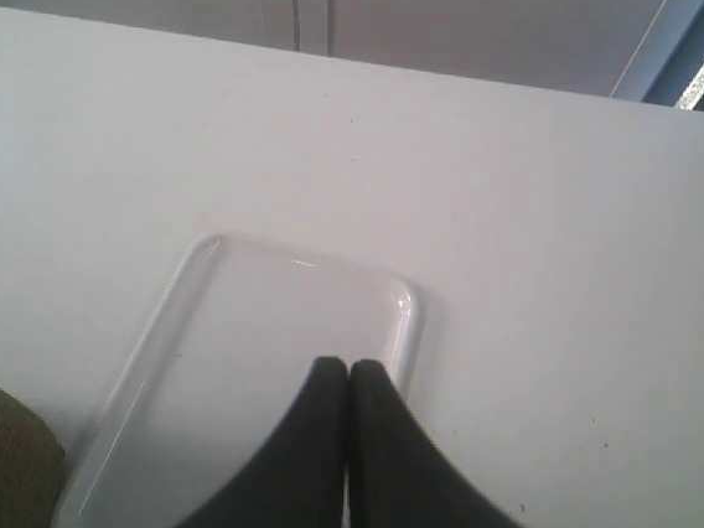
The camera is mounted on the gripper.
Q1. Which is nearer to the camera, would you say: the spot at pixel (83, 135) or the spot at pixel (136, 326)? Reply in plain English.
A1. The spot at pixel (136, 326), by the look of it.

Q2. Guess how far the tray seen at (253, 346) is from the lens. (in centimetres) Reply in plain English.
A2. About 46.9 cm.

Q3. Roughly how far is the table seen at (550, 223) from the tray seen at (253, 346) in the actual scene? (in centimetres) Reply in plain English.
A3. About 27.5 cm.

